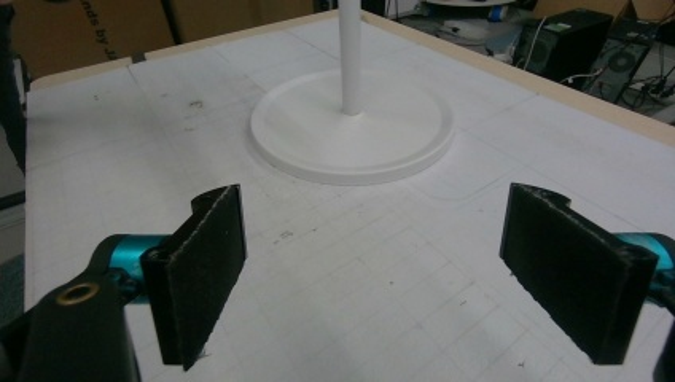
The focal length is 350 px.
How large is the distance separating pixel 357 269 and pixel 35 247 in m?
0.234

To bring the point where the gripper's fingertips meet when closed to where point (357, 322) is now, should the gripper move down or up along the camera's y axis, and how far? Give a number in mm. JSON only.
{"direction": "down", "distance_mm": 70}

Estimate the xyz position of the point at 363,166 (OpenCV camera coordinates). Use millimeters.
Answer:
(22, -20, 290)

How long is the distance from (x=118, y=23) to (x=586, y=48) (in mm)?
1805

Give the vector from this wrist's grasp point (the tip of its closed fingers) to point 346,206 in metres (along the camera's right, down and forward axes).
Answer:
(-0.002, 0.006, 0.160)

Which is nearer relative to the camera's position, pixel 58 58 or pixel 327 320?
pixel 327 320

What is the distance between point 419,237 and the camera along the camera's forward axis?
245mm

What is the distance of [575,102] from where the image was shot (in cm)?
38.3

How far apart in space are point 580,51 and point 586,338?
6.039 ft

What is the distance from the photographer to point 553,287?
0.271ft

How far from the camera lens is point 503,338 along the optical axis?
0.191 m

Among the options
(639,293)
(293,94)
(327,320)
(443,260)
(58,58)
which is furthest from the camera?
(58,58)

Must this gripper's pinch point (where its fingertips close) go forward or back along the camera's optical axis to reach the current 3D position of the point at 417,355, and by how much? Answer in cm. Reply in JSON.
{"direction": "forward", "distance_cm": 7.3}

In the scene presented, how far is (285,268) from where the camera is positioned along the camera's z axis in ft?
0.754

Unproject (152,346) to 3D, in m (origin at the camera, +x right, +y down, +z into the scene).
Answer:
(-0.104, 0.088, 0.193)

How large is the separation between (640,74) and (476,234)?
7.157ft

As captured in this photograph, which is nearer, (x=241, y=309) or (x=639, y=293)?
(x=639, y=293)

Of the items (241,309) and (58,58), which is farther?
(58,58)

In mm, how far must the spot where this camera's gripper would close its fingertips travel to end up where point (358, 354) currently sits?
111

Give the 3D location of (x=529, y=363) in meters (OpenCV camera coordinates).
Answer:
(0.101, 0.091, 0.180)

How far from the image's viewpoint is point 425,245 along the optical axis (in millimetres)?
240

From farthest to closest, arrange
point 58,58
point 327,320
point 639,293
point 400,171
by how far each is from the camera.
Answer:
1. point 58,58
2. point 400,171
3. point 327,320
4. point 639,293

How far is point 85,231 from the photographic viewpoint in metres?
0.260

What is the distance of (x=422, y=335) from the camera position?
7.63 inches

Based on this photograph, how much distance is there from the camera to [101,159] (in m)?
0.327

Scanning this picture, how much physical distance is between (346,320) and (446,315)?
0.193 feet

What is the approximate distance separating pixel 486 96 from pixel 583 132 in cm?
10.6
